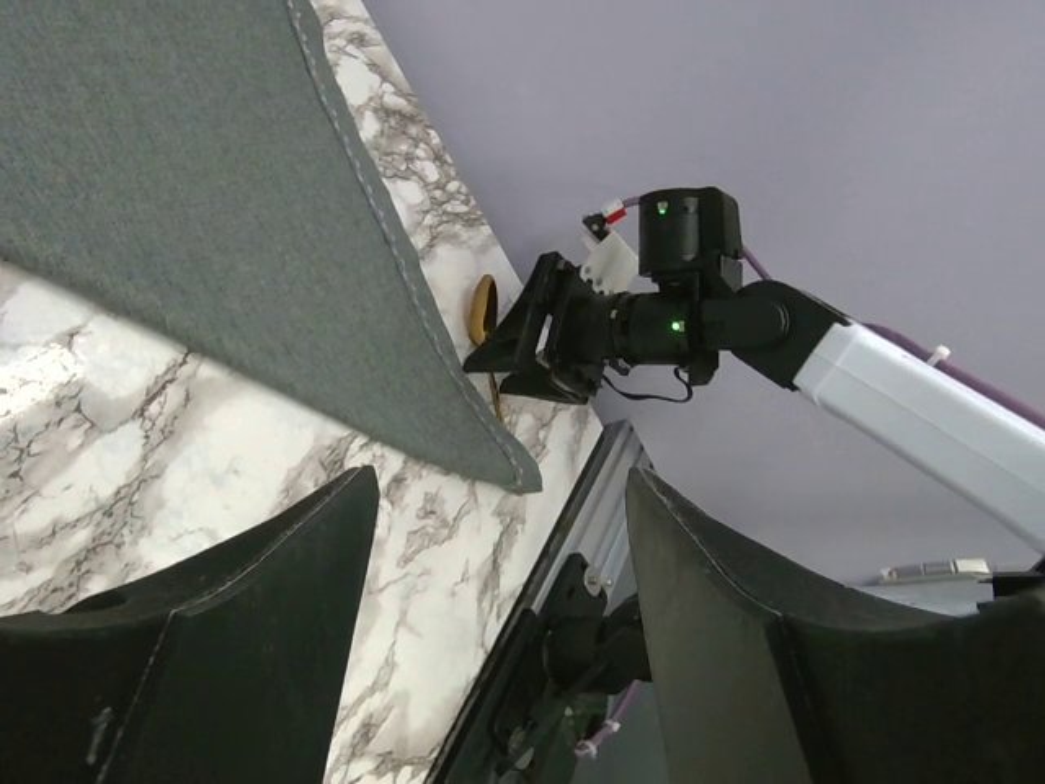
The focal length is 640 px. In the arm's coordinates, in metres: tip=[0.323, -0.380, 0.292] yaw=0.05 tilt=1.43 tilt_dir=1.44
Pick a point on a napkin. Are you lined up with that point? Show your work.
Napkin: pixel (196, 214)
Where the gripper would land if it went straight down: (70, 598)
Error right in the picture ≈ 0.002 m
Error up in the picture ≈ 0.233 m
Picture right, in the arm's axes = (cos(yaw), sin(yaw)) = (cos(0.05), sin(0.05)) = (0.999, 0.050)
Picture up, in the arm's axes = (-sin(yaw), cos(yaw)) = (-0.050, 0.999)
Move = error right · picture right + error up · picture up = 0.002 · (0.999, 0.050) + 0.233 · (-0.050, 0.999) = (-0.010, 0.233) m
Target = tip + move = (0.323, -0.380) + (-0.010, 0.233) = (0.313, -0.147) m
Distance to move = √((-0.010)² + 0.233²) = 0.233 m
Lined up (within 0.02 m)? 0.233 ≥ 0.02, so no
